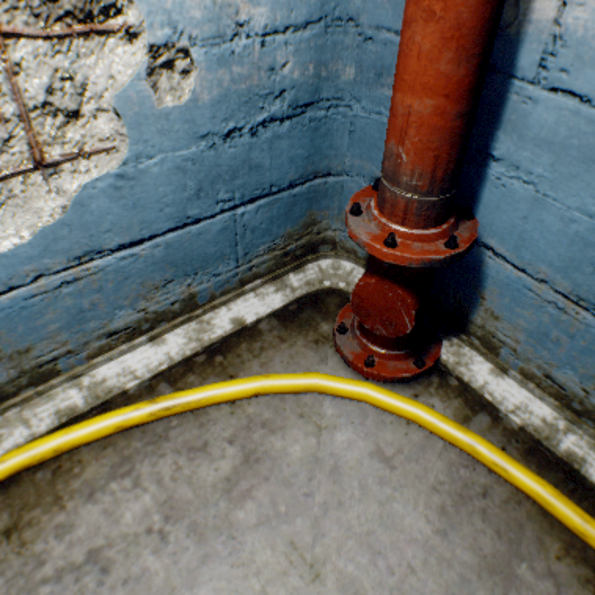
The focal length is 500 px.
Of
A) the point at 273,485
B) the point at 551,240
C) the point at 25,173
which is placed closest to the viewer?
the point at 25,173

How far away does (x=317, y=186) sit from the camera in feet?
7.41

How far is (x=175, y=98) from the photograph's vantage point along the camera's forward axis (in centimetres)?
160

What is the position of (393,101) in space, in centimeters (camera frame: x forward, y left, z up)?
(151, -31, 62)

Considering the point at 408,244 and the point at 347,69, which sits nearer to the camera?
the point at 408,244

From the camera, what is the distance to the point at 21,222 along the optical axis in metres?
1.54

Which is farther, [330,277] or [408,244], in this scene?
[330,277]

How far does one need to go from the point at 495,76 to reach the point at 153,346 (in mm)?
1653

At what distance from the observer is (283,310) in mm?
2486

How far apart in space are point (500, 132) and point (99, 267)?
1.45 m

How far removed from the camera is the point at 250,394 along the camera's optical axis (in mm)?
2090

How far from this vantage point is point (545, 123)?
1.46 m

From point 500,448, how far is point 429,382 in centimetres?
38

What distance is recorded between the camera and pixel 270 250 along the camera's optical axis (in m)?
2.32

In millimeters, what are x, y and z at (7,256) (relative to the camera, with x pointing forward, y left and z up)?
(1581, 863, 134)

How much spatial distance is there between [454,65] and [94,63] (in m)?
1.00

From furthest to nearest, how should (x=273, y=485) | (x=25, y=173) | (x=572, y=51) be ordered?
1. (x=273, y=485)
2. (x=25, y=173)
3. (x=572, y=51)

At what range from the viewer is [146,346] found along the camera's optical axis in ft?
7.03

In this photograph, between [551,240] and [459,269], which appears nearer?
[551,240]

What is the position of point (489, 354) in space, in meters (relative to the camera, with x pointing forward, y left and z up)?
(2.08, -0.81, -0.23)

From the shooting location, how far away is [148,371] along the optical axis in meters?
2.15

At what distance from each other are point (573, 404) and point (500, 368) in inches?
11.9

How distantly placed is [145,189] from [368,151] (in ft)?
3.13
